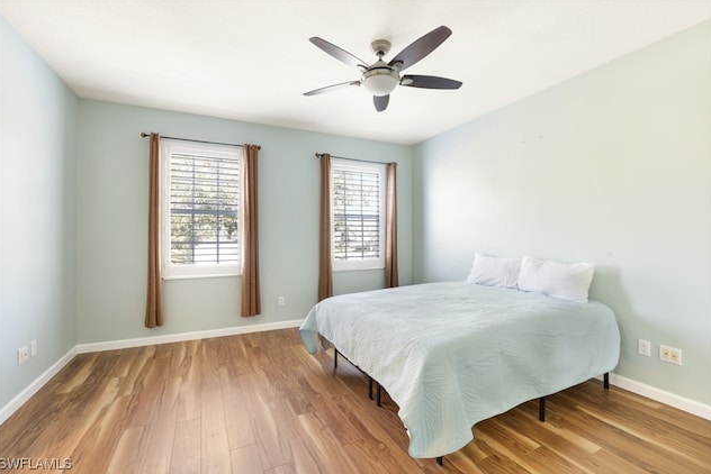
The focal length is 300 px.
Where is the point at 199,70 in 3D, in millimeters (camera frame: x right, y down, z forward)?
(-1360, -1459, 2652)

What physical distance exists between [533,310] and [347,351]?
1.39m

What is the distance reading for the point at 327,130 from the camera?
4.22 metres

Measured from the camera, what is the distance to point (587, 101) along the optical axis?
2.71 metres

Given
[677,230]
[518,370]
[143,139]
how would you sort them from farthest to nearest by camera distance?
1. [143,139]
2. [677,230]
3. [518,370]

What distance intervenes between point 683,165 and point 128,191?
4.98 metres

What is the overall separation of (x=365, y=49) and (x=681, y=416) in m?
3.44

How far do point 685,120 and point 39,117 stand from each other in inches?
194

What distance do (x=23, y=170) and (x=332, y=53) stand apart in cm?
242

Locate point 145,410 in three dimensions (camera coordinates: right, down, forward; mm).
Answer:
(-1473, 1222, 2126)

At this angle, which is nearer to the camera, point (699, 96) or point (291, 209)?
point (699, 96)

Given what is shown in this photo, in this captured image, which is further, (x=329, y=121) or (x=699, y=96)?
(x=329, y=121)

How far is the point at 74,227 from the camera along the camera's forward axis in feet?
10.2

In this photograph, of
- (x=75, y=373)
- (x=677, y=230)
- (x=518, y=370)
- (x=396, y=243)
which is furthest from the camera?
(x=396, y=243)

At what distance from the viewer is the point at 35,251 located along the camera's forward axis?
7.90 ft

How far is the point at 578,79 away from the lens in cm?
276

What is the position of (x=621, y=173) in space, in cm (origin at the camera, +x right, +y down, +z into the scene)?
(219, -52, 250)

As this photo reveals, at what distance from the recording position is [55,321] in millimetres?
2754

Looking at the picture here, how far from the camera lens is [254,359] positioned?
119 inches

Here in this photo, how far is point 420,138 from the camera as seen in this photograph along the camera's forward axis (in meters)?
4.64

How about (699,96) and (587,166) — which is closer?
(699,96)

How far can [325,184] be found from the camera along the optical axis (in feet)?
13.8

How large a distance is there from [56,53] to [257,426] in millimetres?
3235
